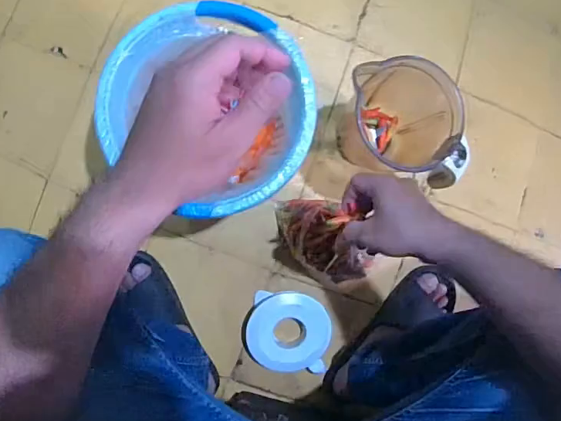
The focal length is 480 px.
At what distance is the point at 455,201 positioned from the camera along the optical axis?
31.31 inches

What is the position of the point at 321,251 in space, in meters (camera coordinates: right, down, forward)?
(0.059, 0.060, 0.700)

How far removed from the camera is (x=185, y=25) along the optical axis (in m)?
0.496

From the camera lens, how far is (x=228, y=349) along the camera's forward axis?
0.749 metres

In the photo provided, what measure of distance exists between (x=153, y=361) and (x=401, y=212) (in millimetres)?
268

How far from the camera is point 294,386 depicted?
757 millimetres

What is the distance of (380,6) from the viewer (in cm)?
75.7

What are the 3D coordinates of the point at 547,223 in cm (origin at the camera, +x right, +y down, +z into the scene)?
(50.3, 4.2, 79.8)

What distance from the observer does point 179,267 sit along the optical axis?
74.2 centimetres

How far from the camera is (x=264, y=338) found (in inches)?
28.96

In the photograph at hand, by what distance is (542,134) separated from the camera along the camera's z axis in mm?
785

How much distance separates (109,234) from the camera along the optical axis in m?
0.284

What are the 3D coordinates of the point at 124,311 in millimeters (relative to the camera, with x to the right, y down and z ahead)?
(-137, 94, 407)
